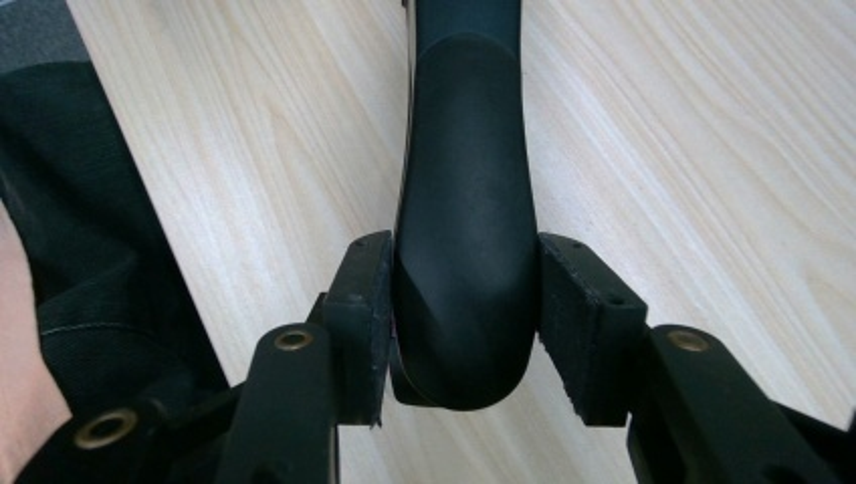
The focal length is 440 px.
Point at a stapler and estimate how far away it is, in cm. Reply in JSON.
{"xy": [465, 202], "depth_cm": 10.3}
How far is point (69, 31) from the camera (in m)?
1.051
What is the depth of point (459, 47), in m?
0.132
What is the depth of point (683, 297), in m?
0.190
